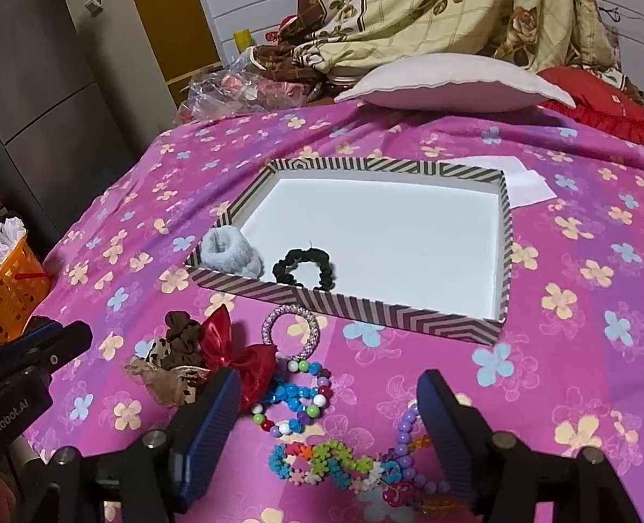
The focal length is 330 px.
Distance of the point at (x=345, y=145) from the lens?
about 532 millimeters
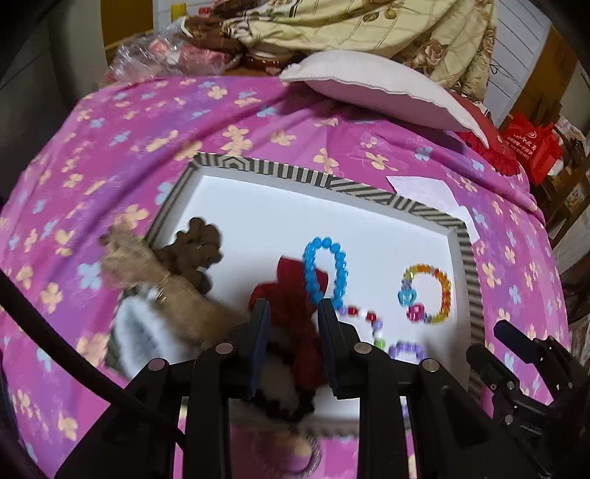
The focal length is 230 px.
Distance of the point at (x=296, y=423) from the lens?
about 134 millimeters
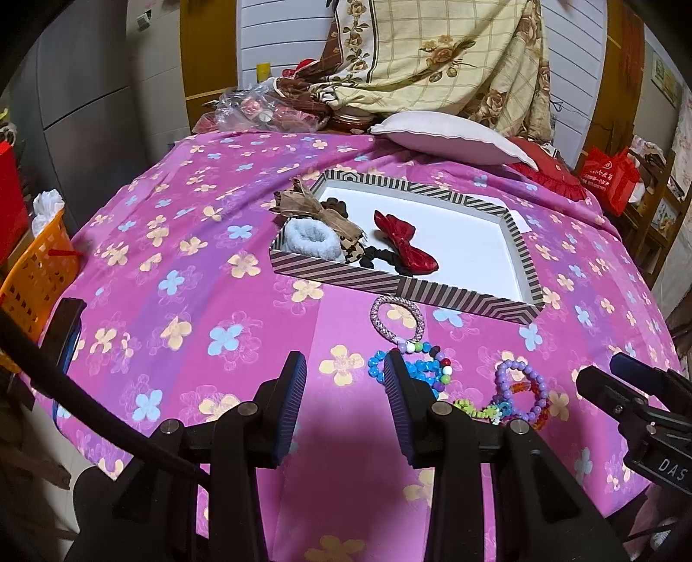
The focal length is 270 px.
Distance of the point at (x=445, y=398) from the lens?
about 221 millimeters
